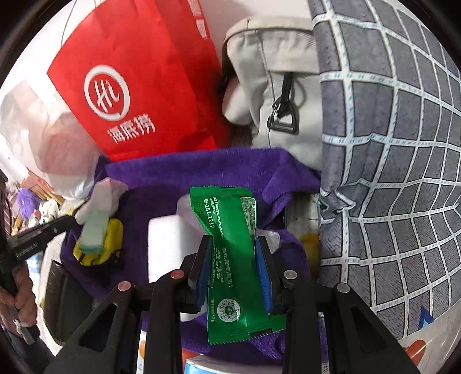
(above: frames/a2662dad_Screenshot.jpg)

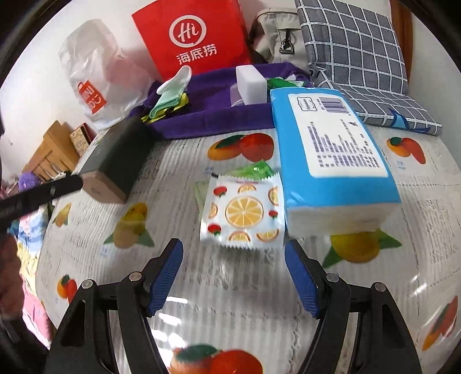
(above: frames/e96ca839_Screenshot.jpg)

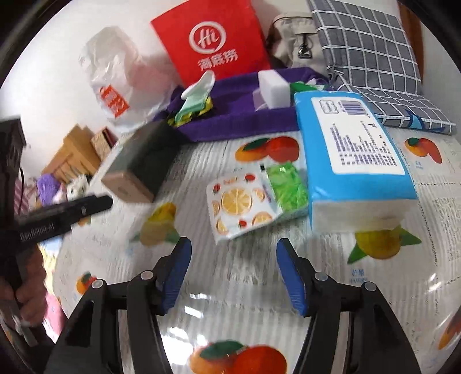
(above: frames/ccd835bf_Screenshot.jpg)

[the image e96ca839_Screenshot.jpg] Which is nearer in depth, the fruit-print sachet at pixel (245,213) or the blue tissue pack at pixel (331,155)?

I'd say the blue tissue pack.

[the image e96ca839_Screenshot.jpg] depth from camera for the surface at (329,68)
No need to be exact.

Depth: 23 cm.

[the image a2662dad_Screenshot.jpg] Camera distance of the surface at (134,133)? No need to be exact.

About 21 cm from the camera.

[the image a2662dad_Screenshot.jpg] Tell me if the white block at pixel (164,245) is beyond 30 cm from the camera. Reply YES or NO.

NO

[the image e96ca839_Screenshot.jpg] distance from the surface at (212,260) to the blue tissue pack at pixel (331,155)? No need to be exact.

They're about 13 cm apart.

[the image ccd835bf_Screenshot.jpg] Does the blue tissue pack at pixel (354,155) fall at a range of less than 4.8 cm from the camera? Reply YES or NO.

NO

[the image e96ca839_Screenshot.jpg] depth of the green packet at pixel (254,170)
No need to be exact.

It's roughly 16 cm from the lens.

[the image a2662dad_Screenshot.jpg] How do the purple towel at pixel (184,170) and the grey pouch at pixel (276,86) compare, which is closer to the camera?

Looks like the grey pouch.

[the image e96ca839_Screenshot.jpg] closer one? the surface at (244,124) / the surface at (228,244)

The surface at (228,244), by the look of it.

